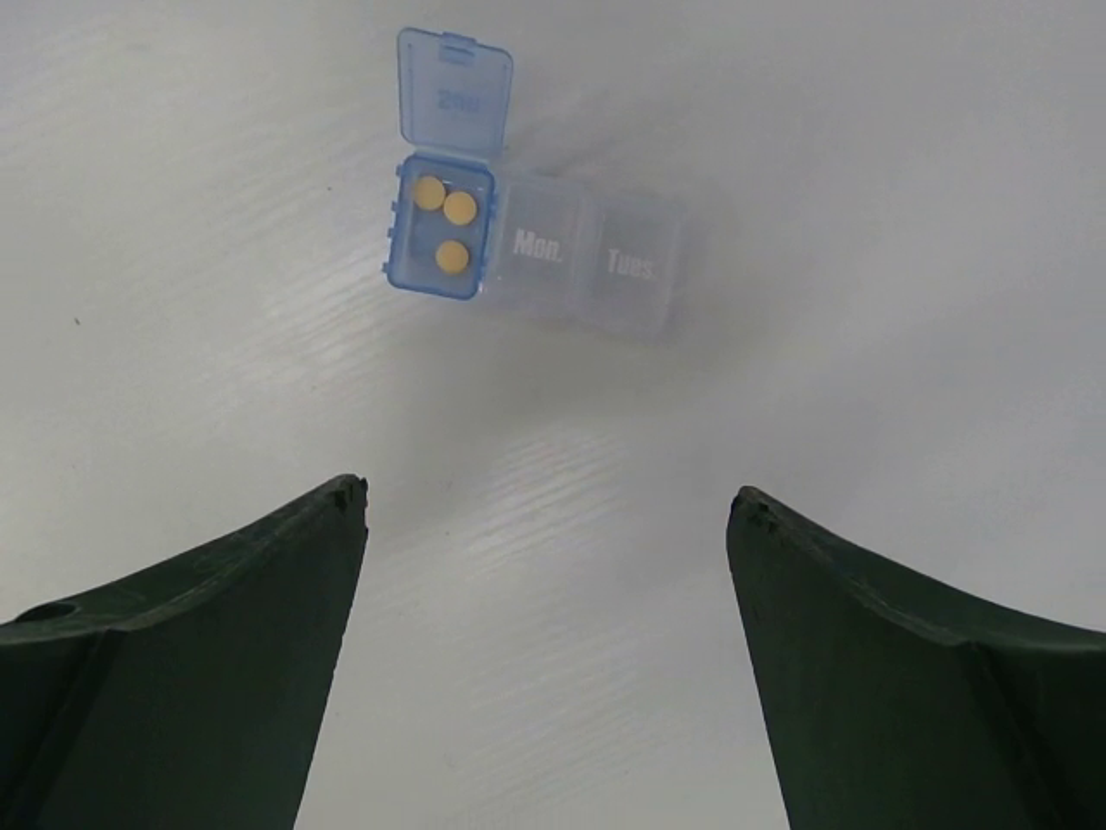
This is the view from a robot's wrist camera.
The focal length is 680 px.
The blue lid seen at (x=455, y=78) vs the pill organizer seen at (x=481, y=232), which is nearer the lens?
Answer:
the blue lid
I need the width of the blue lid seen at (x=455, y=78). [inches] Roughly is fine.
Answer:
around 1 inch
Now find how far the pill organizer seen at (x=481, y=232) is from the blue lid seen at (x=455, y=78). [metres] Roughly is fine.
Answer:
around 0.05 metres
